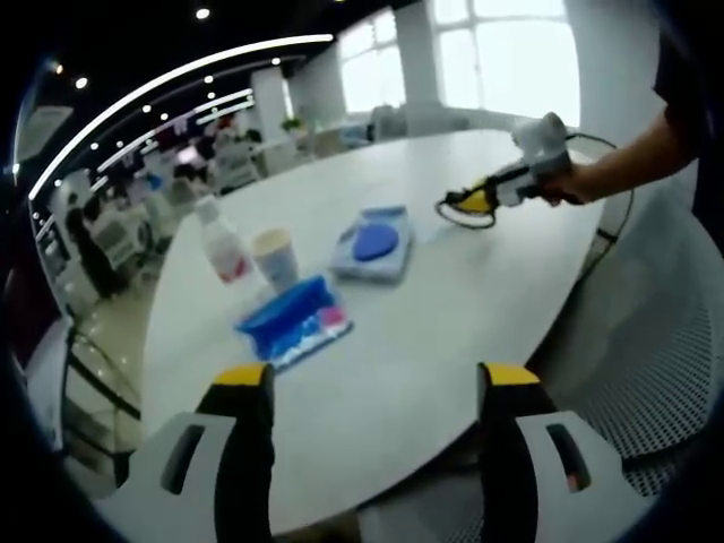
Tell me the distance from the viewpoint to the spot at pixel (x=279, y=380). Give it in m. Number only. 0.234
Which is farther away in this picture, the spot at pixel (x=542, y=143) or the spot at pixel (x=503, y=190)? spot at pixel (x=503, y=190)
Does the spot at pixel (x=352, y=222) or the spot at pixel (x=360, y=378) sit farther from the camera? spot at pixel (x=352, y=222)
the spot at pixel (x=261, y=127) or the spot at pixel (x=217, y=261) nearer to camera spot at pixel (x=217, y=261)
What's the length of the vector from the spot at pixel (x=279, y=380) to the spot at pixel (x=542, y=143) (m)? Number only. 0.413
